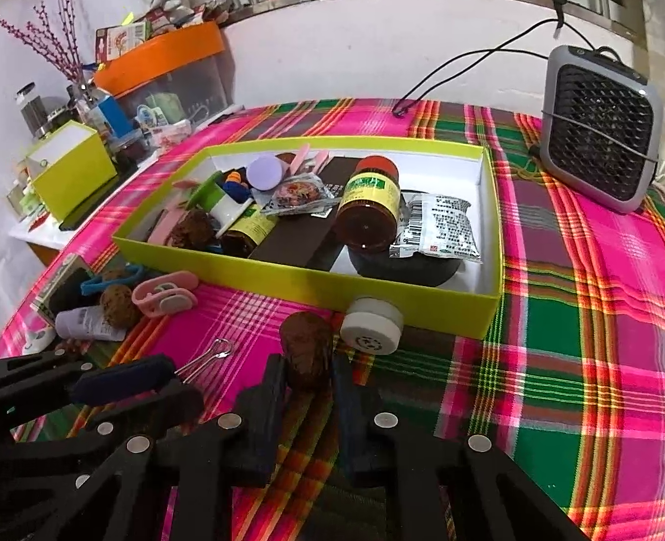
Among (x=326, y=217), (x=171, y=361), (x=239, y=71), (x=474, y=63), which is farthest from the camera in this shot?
(x=239, y=71)

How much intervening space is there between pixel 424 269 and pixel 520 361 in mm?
69

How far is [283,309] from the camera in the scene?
17.1 centimetres

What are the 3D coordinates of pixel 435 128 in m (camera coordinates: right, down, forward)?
(0.125, -0.170, 0.321)

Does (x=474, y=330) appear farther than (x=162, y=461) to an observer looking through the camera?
Yes

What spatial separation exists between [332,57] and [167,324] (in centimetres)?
56.7

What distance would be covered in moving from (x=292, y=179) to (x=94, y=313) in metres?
0.178

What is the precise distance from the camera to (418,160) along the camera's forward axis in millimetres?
231

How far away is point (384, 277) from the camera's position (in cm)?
15.9

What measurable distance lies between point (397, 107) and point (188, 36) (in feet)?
1.337

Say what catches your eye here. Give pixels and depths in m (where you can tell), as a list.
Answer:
- orange lid [167,60]: 0.385 m
- black honeycomb grille [602,129]
- thin black cable [472,66]

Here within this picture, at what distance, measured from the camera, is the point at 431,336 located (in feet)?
0.472

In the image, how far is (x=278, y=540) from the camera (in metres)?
0.086

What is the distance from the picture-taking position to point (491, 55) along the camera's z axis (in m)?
0.382

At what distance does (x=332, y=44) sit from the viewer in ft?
1.550

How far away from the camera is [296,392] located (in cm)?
13.5

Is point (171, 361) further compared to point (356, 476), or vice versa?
point (171, 361)

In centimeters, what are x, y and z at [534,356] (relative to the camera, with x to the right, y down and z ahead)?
(10.3, 4.1, 12.4)
